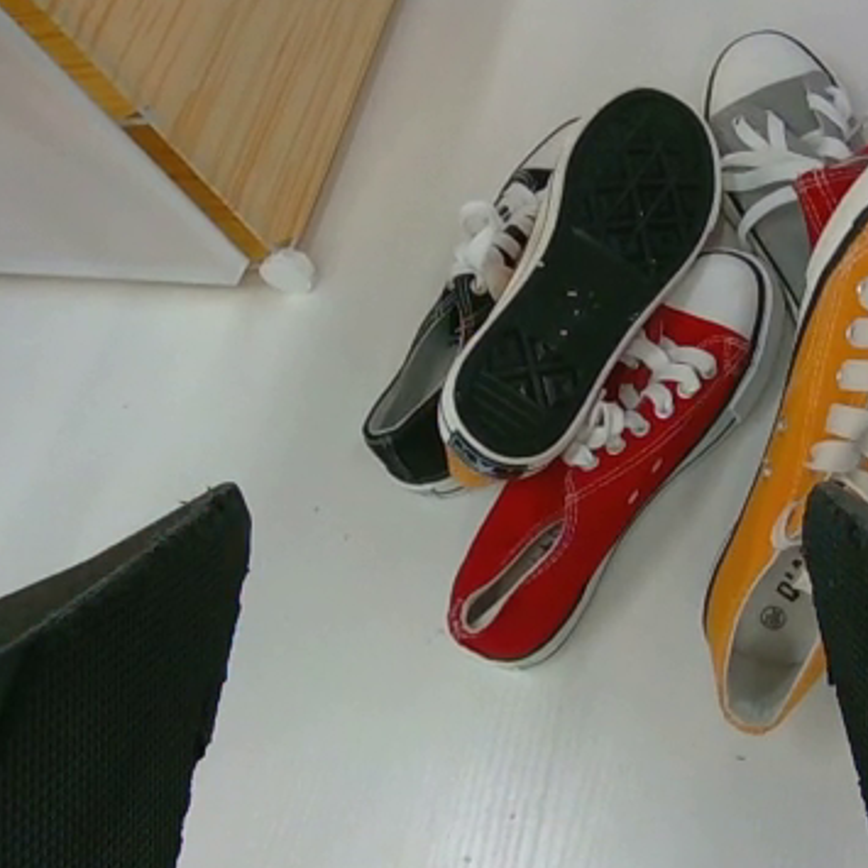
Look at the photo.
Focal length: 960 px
Operator: If the black shoe at (627, 221) and the grey sneaker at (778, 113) exchange spots in this image, where does the grey sneaker sit relative to the black shoe at (627, 221), left or right?
Robot: left
Operator: Between the black shoe at (627, 221) and the image centre, which has the larger pixel x-coordinate, the object or the centre?
Robot: the object
Operator: For a person standing where the camera is and facing the same way, which hand, left or right, is nearer to the red shoe at (688, 380)?
Robot: right
Operator: Would turning the camera right reduce the error in centring the red shoe at (688, 380)?
Robot: yes
